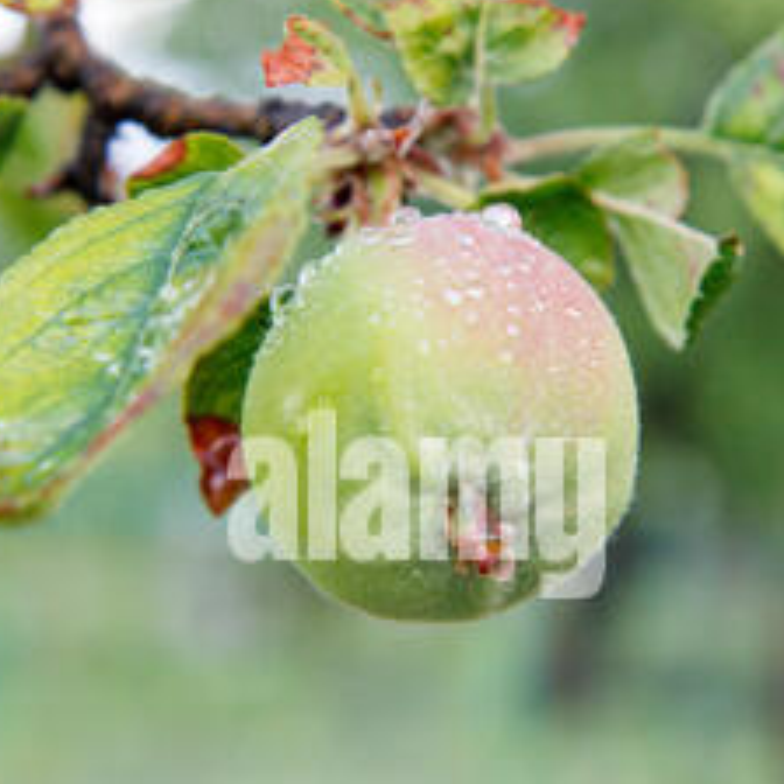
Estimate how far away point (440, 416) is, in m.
0.405
